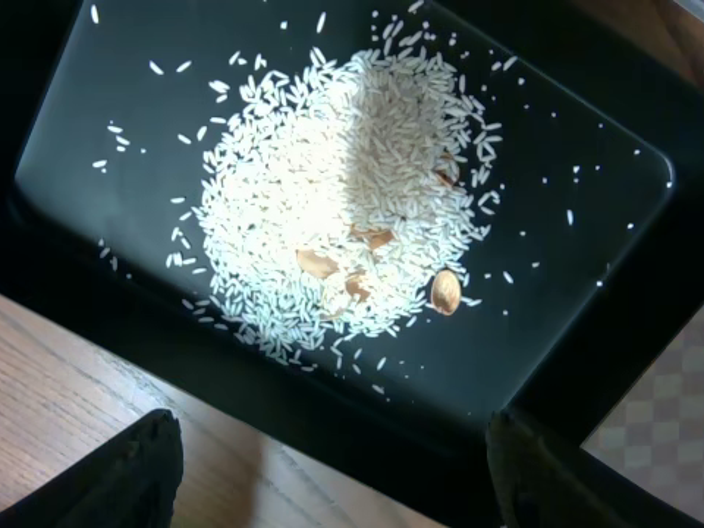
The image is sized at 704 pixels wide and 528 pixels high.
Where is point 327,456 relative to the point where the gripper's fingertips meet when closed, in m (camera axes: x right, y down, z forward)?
(-0.005, 0.045, 0.099)

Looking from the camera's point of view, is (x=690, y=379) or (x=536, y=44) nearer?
(x=536, y=44)

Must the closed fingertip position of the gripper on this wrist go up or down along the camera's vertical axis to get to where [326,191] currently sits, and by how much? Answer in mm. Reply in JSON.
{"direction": "up", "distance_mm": 64}

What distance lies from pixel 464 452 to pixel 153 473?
0.190 metres

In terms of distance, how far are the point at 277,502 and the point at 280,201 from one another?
0.524 feet

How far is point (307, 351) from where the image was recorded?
22.2 cm

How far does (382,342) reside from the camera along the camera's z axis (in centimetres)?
22.1

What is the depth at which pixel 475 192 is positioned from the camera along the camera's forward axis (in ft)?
0.665

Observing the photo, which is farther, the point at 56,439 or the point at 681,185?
the point at 56,439

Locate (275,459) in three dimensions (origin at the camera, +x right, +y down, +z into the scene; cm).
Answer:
(-3.9, 10.0, 24.1)

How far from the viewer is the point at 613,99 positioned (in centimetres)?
18.7

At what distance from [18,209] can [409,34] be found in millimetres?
183

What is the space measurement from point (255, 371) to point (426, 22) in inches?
6.42

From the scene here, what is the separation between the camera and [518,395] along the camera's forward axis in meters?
0.229

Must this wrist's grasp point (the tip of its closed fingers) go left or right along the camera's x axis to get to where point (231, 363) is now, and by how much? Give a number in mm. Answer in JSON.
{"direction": "left", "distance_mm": 49}

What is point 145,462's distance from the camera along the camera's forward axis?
0.252 feet

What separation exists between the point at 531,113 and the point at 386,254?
82mm

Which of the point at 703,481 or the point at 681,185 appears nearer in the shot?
the point at 681,185

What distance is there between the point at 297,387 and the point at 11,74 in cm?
17.3

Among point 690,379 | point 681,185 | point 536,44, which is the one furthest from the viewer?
point 690,379

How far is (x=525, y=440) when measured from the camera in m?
0.080

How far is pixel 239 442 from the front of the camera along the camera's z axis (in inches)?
9.40

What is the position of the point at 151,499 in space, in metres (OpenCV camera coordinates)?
(-0.035, 0.041, 0.081)

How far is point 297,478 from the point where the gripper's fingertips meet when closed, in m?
0.170

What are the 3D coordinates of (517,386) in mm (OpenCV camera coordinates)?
(78, 58, 228)

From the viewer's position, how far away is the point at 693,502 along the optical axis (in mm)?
246

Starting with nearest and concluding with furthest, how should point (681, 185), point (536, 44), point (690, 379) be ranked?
point (536, 44), point (681, 185), point (690, 379)
